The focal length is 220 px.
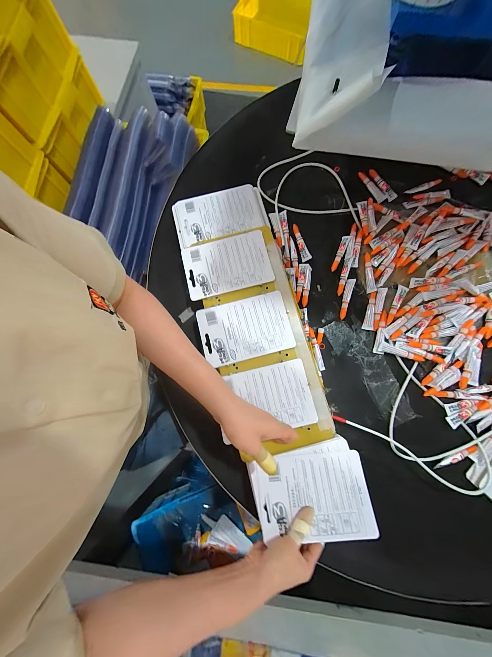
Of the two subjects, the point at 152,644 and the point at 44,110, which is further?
the point at 44,110

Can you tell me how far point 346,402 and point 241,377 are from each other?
21.3 centimetres

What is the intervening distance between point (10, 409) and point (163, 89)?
155.2cm

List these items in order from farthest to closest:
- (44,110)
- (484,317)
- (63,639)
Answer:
(44,110)
(484,317)
(63,639)

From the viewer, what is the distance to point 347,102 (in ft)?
0.98

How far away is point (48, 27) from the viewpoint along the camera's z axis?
577mm

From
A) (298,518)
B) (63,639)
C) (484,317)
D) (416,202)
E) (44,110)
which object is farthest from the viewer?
(44,110)

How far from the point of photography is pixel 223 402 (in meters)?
0.28

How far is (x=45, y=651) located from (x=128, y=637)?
89 mm

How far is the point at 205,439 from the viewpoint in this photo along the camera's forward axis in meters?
0.44

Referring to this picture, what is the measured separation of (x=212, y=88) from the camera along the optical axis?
1.64m

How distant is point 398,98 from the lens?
317mm

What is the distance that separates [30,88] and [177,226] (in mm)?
575

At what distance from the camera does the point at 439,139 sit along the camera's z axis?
0.34 metres

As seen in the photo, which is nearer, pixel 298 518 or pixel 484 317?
pixel 298 518

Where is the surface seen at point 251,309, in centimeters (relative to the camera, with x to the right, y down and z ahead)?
(1.1, -3.7, 42.5)

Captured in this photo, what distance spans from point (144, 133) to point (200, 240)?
1.633 ft

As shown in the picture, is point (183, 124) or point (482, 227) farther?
point (183, 124)

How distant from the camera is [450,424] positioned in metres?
0.41

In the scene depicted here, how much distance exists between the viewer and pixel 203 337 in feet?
1.37

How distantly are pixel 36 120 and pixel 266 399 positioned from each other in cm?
91.6

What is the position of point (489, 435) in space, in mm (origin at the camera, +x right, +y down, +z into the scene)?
(442, 194, 409)

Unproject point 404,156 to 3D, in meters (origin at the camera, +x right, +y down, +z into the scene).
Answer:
(0.255, -0.276, 0.362)
